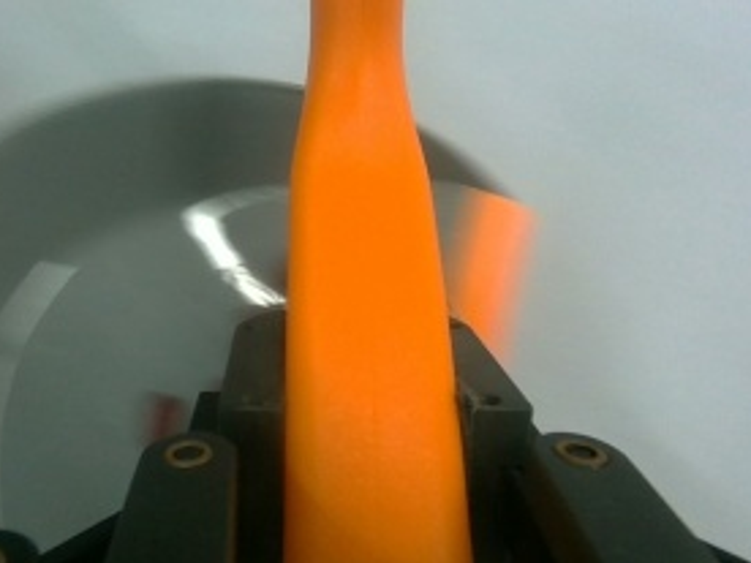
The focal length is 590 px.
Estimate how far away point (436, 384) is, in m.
0.078
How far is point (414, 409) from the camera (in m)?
0.076
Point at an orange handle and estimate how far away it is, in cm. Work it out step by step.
Pixel: (374, 354)
Opposite edges: (287, 326), (450, 326)
Size in the image = 450 − 287 = 163 px
Physical size ≈ 2.3 cm
Depth = focal length × physical size / size in the image = 590 × 2.3 / 163 = 8.3 cm
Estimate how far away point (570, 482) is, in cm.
6.5
